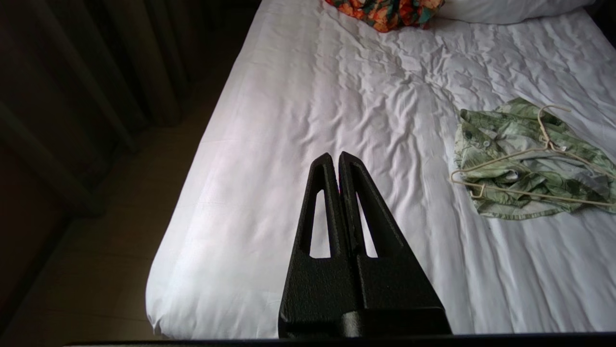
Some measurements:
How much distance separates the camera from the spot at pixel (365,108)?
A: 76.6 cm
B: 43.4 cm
A
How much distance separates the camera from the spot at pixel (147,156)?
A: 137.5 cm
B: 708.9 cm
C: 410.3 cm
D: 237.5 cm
A
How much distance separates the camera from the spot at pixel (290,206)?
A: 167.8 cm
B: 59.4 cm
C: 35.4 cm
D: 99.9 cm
B
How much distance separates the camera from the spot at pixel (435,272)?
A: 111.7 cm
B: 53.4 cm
B
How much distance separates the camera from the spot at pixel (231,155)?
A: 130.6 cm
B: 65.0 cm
B
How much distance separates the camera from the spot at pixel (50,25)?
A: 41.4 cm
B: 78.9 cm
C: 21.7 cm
B
